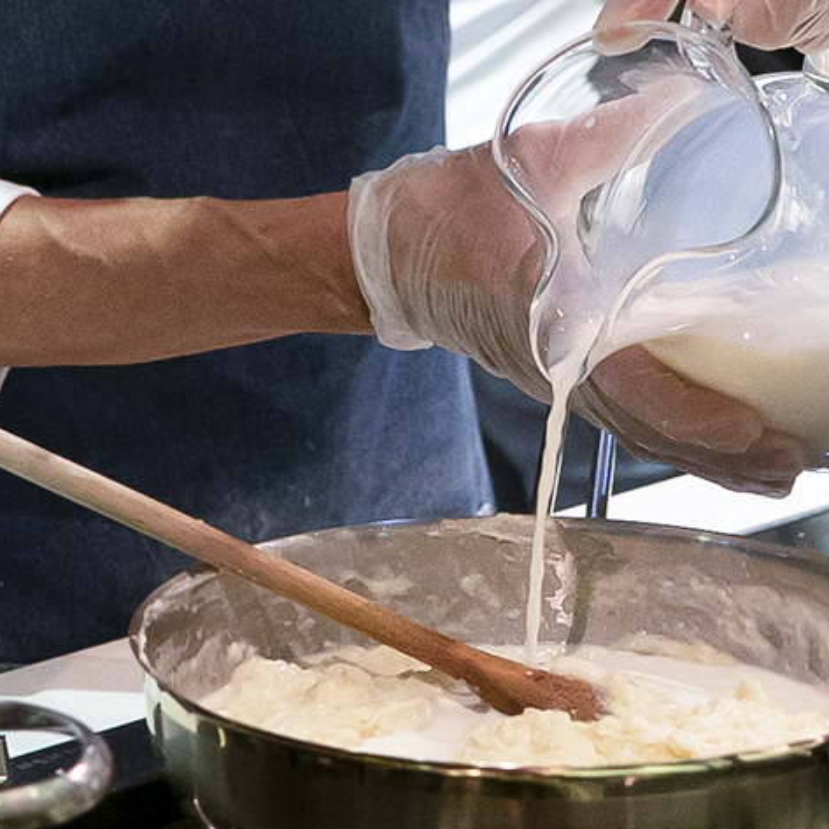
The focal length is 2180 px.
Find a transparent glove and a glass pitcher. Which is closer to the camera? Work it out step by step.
Transparent glove: at (489, 286), depth: about 93.8 cm
Glass pitcher: at (766, 235), depth: about 80.6 cm
Depths: 80.6 < 93.8
Closer to the camera: glass pitcher
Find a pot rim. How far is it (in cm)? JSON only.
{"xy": [591, 770], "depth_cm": 64.7}
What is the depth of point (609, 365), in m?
0.842
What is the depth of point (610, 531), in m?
0.868
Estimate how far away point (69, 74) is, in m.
1.093
